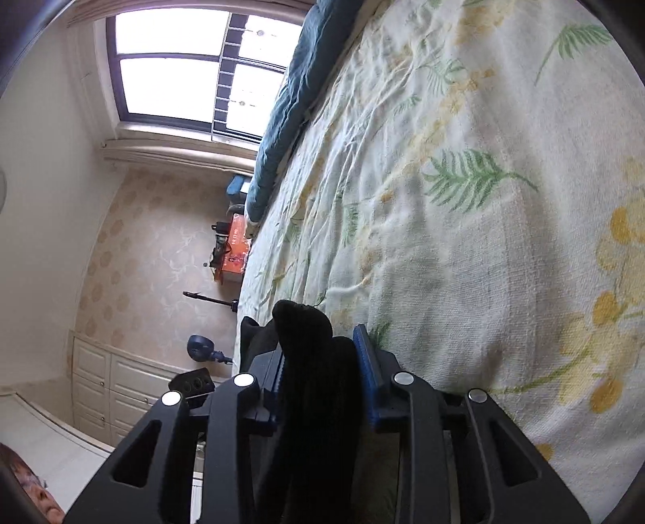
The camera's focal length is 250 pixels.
The actual distance between the orange box located at (236, 250) and the spot at (220, 311) is close to 2.1 ft.
The depth of the pants located at (311, 354) is 0.3 ft.
The actual distance between the spot at (247, 91) and the pants located at (311, 354) is close to 6.3 ft.
The spot at (218, 169) and the spot at (246, 125) are 1.6 ft apart.
From the look of it, the spot at (220, 311) is 7.1 ft from the camera.
Between the spot at (430, 349) and the orange box located at (236, 250), the one that comes first in depth is the spot at (430, 349).
The depth gap between the spot at (366, 310) and the farther spot at (150, 225) is 6.2 ft.
